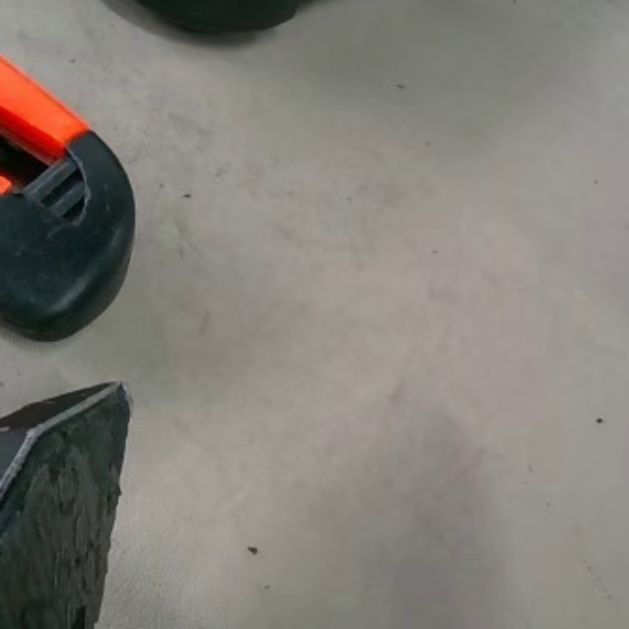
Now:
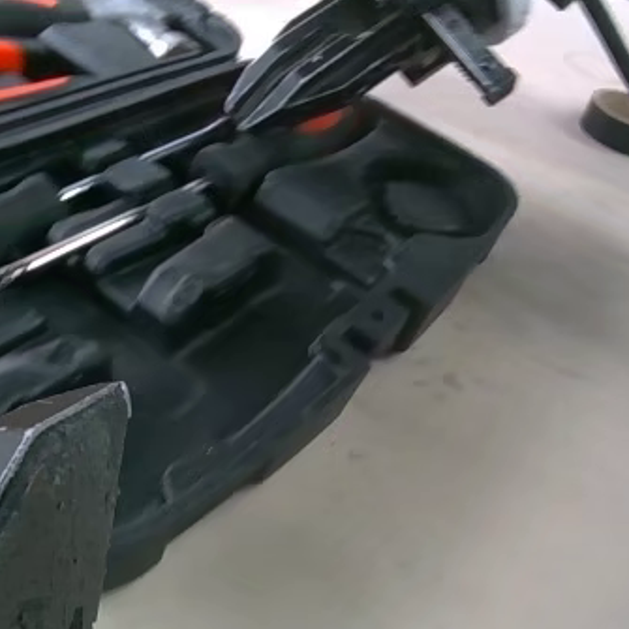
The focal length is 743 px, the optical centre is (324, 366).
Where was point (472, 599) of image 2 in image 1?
[450, 110]
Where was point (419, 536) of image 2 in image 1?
[406, 47]
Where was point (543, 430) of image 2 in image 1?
[551, 14]
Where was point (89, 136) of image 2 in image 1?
out of view
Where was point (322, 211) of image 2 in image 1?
out of view
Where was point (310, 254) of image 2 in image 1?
out of view
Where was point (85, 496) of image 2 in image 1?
on the gripper
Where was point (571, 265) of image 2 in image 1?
out of view
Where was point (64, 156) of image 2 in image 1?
out of view
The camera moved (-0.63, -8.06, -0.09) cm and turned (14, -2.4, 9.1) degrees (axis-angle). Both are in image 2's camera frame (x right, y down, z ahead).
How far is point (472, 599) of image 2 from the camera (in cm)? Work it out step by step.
Match in image 1: (450, 110)
Lens distortion: small
Without the rotation = (450, 110) rotated by (-14, 2.4, -9.1) degrees = (448, 281)
Shift in y = 281 − 599 = -318 px
Pixels from centre = 281 − 366 = -85 px
Depth = (focal length × move down − pixels from centre × move ahead) ÷ shift = (743 × (-8.06) − (-85) × (-0.09)) ÷ (-318) = (-5988.58 − 7.65) ÷ (-318) = -5996.23 ÷ (-318) = 18.9 cm
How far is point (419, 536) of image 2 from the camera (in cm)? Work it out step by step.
Match in image 1: (406, 47)
Lens distortion: small
Without the rotation = (406, 47) rotated by (-14, 2.4, -9.1) degrees = (396, 233)
Shift in y = 233 − 536 = -303 px
Pixels from centre = 233 − 366 = -133 px
Depth = (focal length × move down − pixels from centre × move ahead) ÷ shift = (743 × (-8.06) − (-133) × (-0.09)) ÷ (-303) = (-5988.58 − 11.97) ÷ (-303) = -6000.55 ÷ (-303) = 19.8 cm
